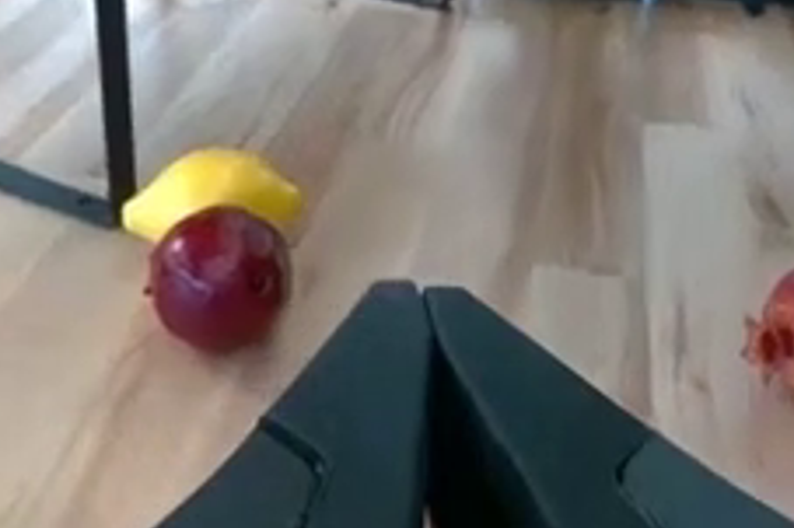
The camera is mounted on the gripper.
Should a person facing the camera turn right to look at the red apple near x=218, y=288? yes
If you covered the half of the photo that does show the red apple near x=218, y=288, which half would stay visible, right or left? right
